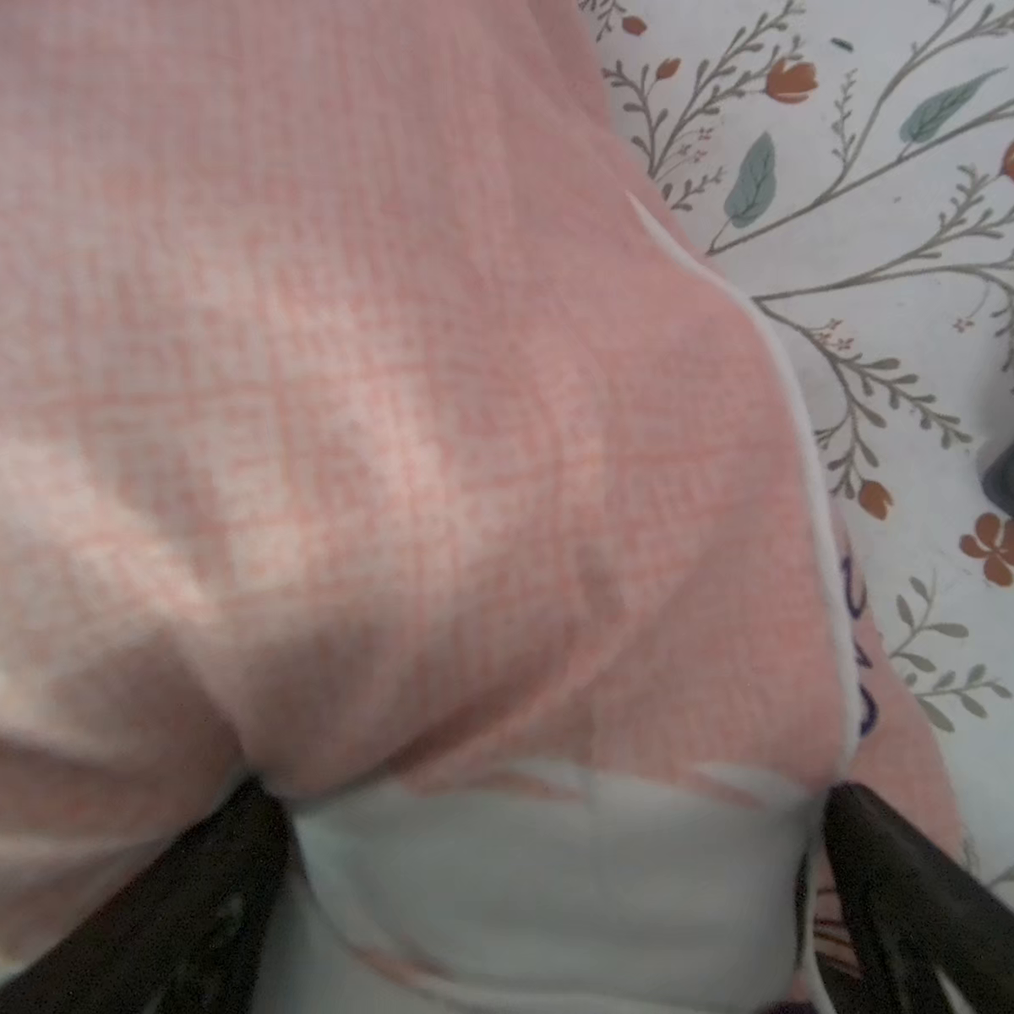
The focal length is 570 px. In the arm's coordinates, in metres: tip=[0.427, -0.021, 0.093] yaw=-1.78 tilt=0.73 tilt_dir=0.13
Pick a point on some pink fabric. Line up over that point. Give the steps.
Pink fabric: pixel (244, 459)
Where the gripper would land: (634, 740)
Gap right in the picture ≈ -0.020 m
Gap up in the picture ≈ 0.045 m
Picture right, in the arm's axes = (cos(yaw), sin(yaw)) = (cos(-1.78), sin(-1.78)) = (-0.208, -0.978)
Picture up, in the arm's axes = (-sin(yaw), cos(yaw)) = (0.978, -0.208)
Move = gap right × picture right + gap up × picture up = -0.020 × (-0.208, -0.978) + 0.045 × (0.978, -0.208) = (0.048, 0.010) m
Target = tip + move = (0.427, -0.021) + (0.048, 0.010) = (0.475, -0.011) m
Distance to move = √(0.048² + 0.010²) = 0.049 m
Lined up before moving (within 0.02 m)? 0.049 ≥ 0.02, so no
